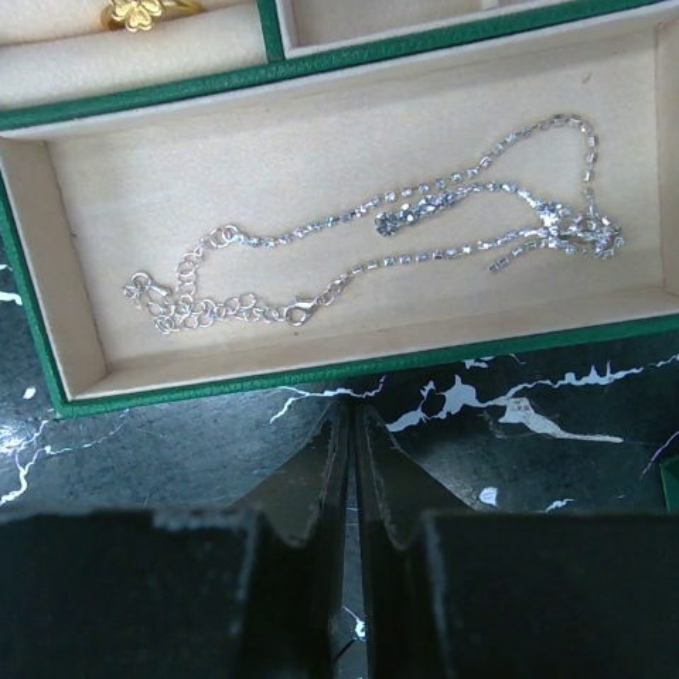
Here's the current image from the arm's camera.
end effector approach offset of the green box located at (509, 27) - 37mm.
the green box located at (509, 27) horizontal side vs hand - Right.
